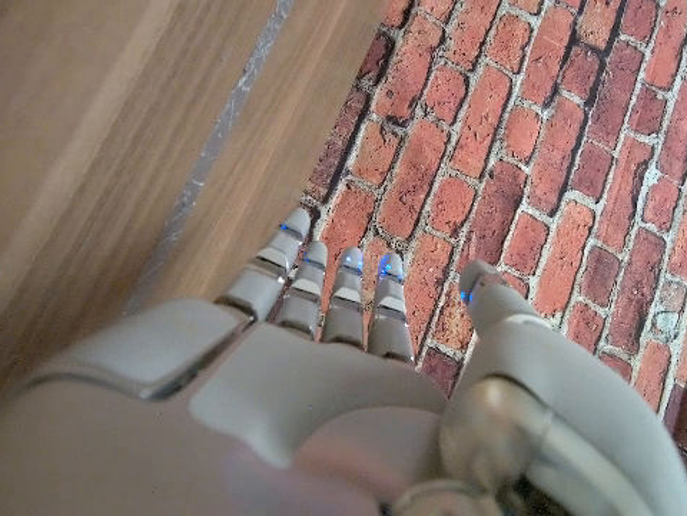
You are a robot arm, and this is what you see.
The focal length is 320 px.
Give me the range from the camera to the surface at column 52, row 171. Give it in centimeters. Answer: 12.8 centimeters
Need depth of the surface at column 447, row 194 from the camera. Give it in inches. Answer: 18.5 inches
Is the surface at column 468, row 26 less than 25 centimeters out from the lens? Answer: No
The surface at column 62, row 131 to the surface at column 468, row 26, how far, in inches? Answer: 22.6 inches
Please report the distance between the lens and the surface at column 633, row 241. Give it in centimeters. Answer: 45.9 centimeters
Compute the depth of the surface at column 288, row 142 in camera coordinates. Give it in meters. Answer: 0.335 meters
